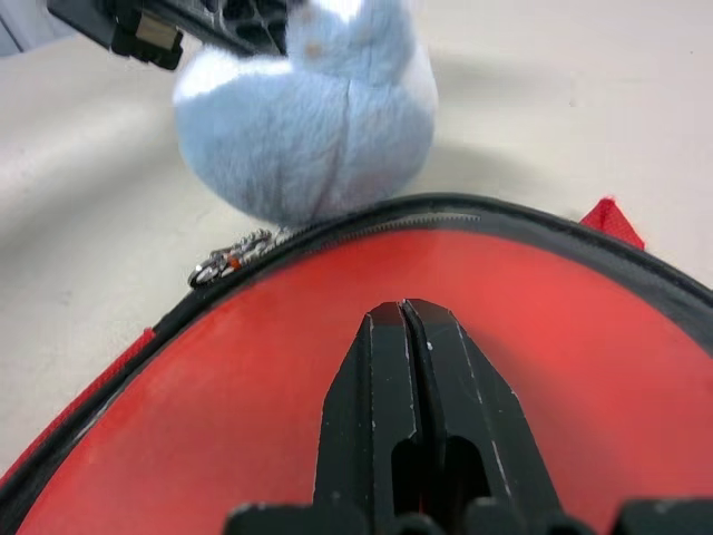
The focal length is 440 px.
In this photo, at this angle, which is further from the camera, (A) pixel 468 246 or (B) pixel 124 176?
(B) pixel 124 176

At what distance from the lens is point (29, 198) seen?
21.7 centimetres

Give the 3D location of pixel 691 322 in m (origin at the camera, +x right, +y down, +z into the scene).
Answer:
(0.081, 0.013, 0.104)

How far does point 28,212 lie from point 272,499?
0.652 feet

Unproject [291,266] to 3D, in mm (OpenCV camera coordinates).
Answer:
(-17, 0, 124)

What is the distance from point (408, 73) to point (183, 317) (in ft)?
0.30

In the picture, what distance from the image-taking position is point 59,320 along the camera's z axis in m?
0.16

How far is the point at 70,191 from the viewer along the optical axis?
21.8cm

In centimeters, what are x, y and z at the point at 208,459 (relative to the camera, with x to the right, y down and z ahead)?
(-3.2, 4.2, 9.6)

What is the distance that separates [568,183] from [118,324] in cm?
16.8

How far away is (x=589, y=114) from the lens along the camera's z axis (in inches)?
7.59

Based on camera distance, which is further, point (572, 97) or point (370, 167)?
point (572, 97)

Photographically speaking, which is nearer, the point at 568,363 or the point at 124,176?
the point at 568,363

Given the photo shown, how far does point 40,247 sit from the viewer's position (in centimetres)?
18.7

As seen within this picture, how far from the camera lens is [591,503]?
7.8 cm

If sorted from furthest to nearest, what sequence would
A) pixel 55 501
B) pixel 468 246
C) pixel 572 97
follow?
pixel 572 97
pixel 468 246
pixel 55 501

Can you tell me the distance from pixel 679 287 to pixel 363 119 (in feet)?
0.30

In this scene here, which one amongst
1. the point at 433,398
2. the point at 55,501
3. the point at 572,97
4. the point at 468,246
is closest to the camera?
the point at 433,398

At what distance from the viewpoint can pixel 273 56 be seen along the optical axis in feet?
0.40

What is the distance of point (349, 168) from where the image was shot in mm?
126

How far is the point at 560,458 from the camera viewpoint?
0.274ft

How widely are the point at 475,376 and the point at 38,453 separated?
4.01 inches

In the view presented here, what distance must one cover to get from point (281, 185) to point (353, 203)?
22mm
